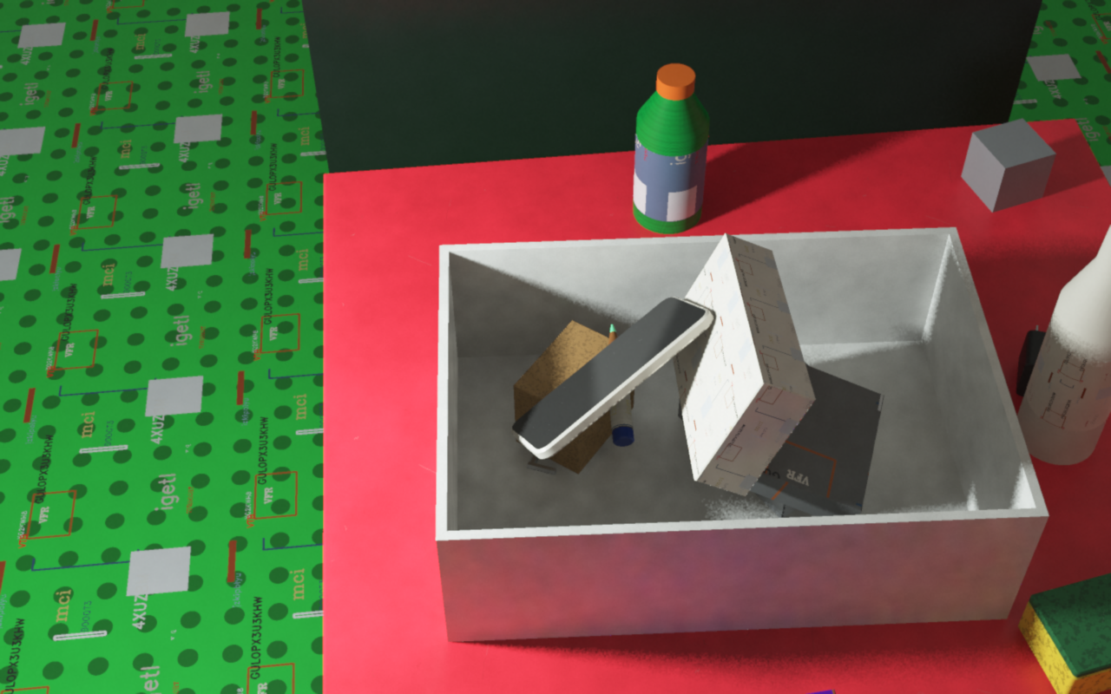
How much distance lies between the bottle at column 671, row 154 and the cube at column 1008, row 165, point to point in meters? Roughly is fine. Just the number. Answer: 0.3
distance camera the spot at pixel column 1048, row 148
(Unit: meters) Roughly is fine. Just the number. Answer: 1.3
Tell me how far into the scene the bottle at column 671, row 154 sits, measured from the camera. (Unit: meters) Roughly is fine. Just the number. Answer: 1.2
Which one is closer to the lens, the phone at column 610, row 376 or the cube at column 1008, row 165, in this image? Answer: phone
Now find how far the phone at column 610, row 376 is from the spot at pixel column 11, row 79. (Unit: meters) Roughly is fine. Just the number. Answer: 1.8
